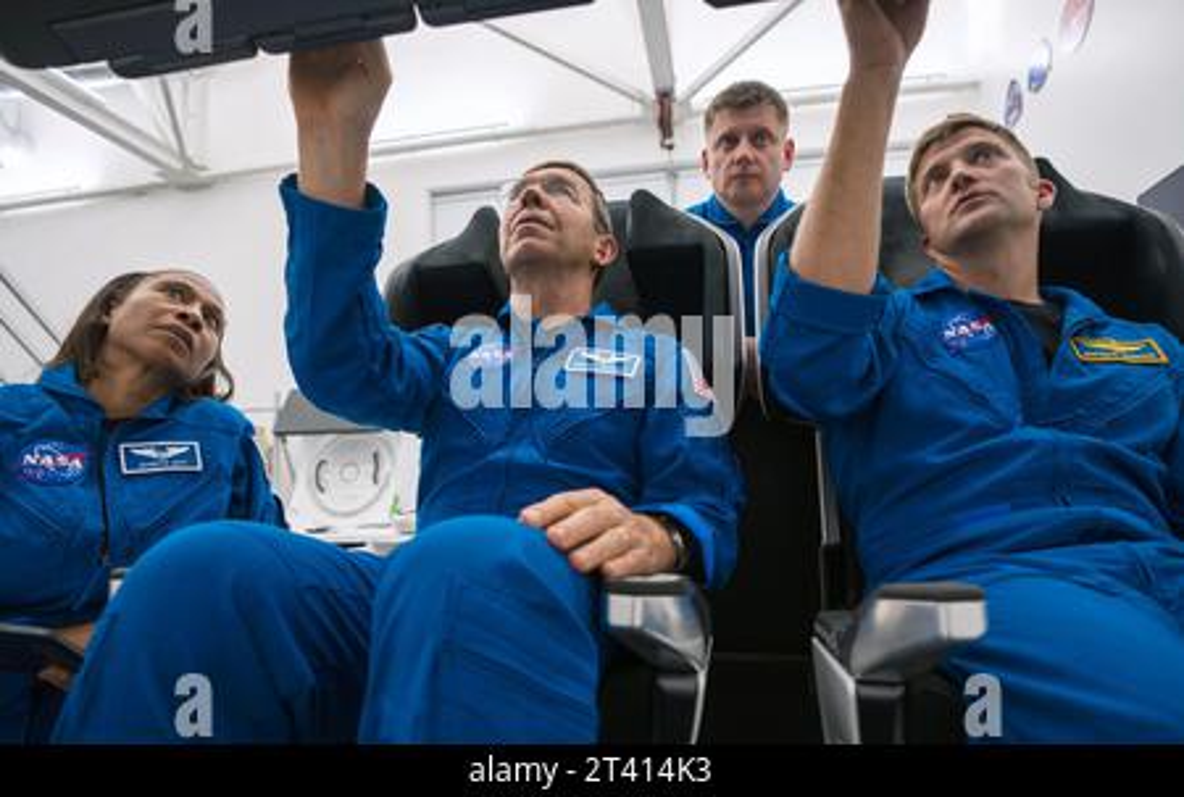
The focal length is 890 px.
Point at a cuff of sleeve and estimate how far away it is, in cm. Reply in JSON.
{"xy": [824, 306], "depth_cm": 96.6}
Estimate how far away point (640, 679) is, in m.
0.81
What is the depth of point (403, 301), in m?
1.46
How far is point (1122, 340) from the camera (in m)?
1.16
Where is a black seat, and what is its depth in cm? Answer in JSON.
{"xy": [643, 293], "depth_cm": 142.1}
